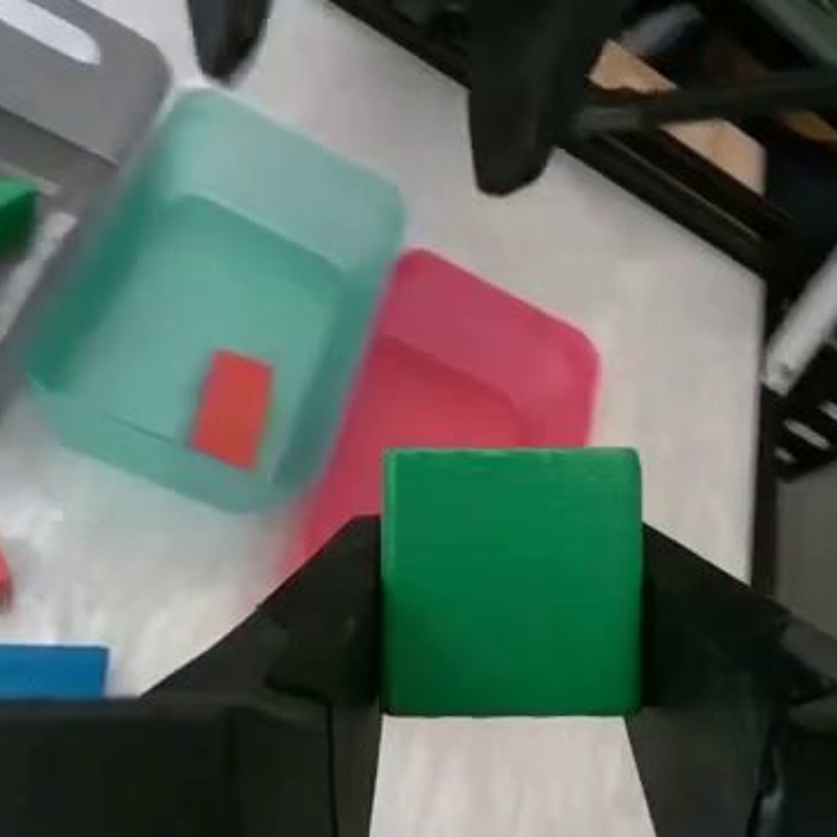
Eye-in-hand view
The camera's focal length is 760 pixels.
**which direction does the blue block at (38, 673) need to be dragged to reach the teal tray at (240, 247), right or left?**
right

**For the small red block at (240, 375), the stationary target, which direction must the green block at (514, 570) be moved horizontally in the image?**
left

**Is the blue block at (38, 673) a place that the teal tray at (240, 247) reaches by moving closer to the camera or farther from the camera?**
closer

**With the green block at (514, 570) as the destination, does the teal tray at (240, 247) travel closer to the camera or farther from the camera?**
closer

**Is the green block at (514, 570) small enough across to fit between gripper fingers set to 0.7 inches?**
No

**The green block at (514, 570) is the target. Does the small red block at (240, 375) need to go farther from the camera or closer to it to reach it? Answer with one word.**
closer

